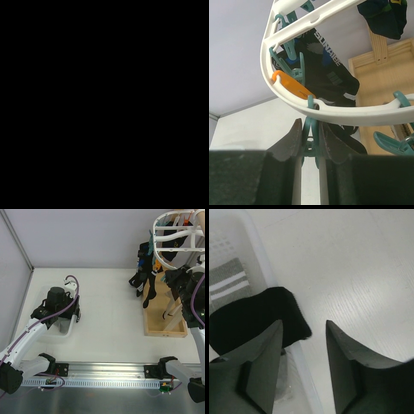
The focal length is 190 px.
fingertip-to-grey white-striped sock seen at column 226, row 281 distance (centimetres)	24.1
